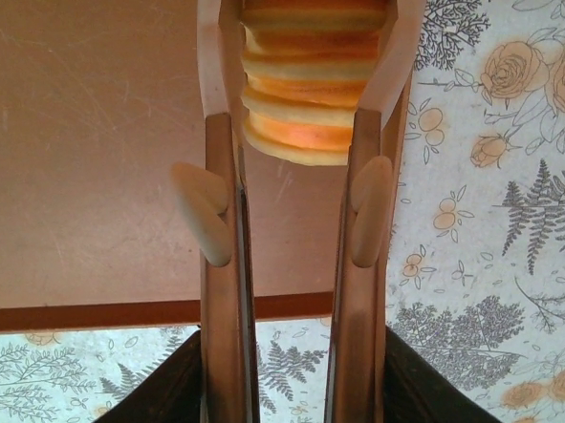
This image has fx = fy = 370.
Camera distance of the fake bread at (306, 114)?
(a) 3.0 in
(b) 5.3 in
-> b
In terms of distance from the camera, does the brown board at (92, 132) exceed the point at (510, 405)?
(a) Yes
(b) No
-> b
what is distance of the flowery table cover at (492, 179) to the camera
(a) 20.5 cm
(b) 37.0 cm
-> a
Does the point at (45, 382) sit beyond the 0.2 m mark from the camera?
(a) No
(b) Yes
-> b
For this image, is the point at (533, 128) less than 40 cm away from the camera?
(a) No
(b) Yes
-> b
